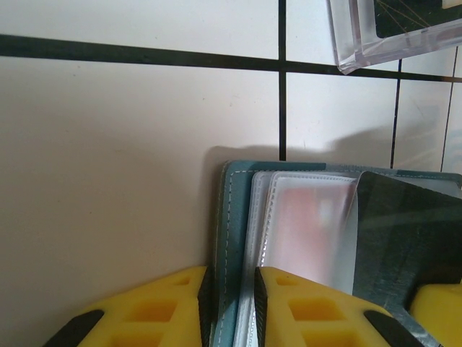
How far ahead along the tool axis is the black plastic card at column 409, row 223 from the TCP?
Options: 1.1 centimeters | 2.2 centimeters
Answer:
2.2 centimeters
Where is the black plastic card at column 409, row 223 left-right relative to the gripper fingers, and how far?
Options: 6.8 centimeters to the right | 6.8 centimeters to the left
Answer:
6.8 centimeters to the right
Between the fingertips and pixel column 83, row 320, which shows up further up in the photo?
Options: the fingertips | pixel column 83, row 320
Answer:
the fingertips
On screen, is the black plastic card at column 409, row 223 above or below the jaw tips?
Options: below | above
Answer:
above
